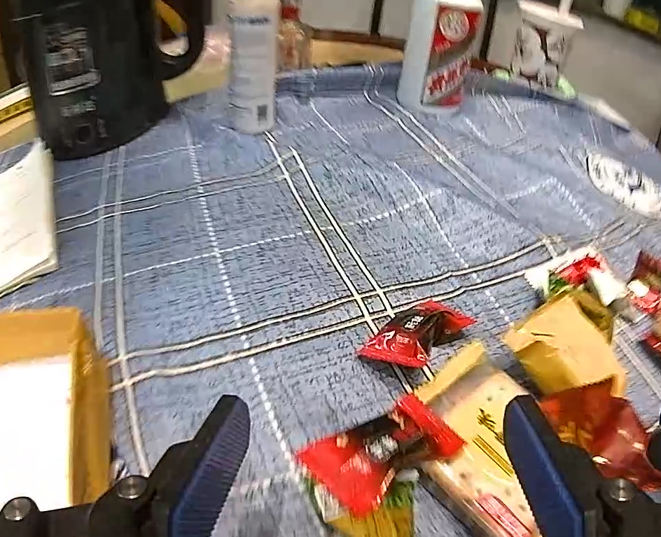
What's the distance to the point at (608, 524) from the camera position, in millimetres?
54 millimetres.
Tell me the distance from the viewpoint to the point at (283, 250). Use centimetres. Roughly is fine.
28 centimetres.
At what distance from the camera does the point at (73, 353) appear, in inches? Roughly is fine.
7 inches.
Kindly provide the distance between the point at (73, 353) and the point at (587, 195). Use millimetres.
411 millimetres.
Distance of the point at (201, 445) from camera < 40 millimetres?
No.
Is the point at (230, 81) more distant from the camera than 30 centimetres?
Yes.
